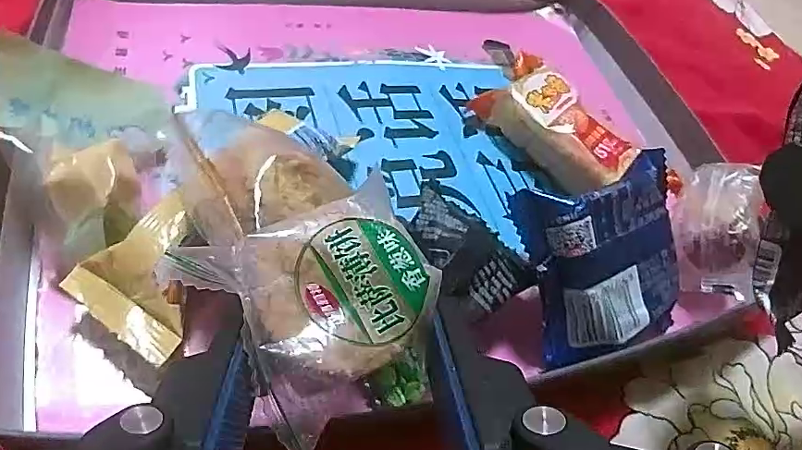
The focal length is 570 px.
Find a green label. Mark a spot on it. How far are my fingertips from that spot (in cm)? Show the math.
Where the fingertips would meet: pixel (349, 314), depth ≈ 13.1 cm
Green label: pixel (363, 280), depth ≈ 10.6 cm
Ahead = object depth - fingertip depth = 10.6 - 13.1 = -2.5 cm
Right of the fingertips ≈ 0.3 cm
Down from the fingertips ≈ -1.3 cm
Distance = √(ahead² + right² + down²) = √((-2.5)² + 0.3² + (-1.3)²) = 2.8 cm
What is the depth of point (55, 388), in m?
0.141
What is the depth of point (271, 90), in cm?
24.5
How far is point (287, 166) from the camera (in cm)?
14.1
